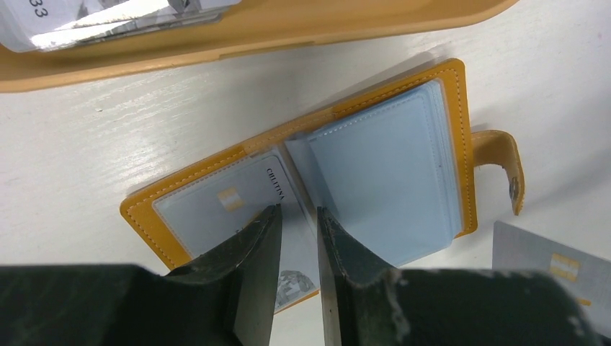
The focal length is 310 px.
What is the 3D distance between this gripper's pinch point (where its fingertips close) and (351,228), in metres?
0.029

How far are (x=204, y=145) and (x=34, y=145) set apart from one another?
0.062m

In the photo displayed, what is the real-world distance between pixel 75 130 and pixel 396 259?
161 mm

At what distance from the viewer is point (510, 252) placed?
13.8 centimetres

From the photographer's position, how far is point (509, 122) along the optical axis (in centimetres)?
16.7

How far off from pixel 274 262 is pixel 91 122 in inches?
3.49

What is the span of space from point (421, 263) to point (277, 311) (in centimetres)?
9.6

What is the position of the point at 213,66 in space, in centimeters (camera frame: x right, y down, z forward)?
(-3.7, -4.3, 12.0)

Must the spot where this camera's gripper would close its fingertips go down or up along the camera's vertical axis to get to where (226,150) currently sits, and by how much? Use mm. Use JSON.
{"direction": "up", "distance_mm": 28}

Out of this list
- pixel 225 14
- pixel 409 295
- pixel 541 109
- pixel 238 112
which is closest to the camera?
pixel 409 295

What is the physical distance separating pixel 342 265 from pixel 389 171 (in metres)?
0.080

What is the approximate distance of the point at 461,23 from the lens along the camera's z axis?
3.56 inches

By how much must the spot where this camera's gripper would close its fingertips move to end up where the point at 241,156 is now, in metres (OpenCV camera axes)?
(-0.024, -0.025, -0.016)

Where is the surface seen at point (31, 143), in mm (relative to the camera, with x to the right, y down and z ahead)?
(-106, -13, 118)

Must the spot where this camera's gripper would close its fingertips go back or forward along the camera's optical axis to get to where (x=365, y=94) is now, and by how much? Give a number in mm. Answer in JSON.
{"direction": "back", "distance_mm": 19}

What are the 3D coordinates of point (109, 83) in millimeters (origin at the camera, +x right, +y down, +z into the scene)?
(-74, -34, 115)

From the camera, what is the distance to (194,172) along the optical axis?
133mm

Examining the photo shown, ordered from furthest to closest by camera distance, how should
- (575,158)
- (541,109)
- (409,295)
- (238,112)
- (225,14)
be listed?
(575,158) → (541,109) → (238,112) → (225,14) → (409,295)

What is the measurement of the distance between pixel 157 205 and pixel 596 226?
11.73 inches

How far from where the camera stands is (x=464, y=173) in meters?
0.166

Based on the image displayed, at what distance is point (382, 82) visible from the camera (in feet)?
0.457

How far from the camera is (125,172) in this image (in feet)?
0.429

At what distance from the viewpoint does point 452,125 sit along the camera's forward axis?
0.496ft

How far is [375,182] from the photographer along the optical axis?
14.9cm

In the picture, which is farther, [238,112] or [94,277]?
[238,112]

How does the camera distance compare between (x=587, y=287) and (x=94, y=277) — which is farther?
(x=587, y=287)
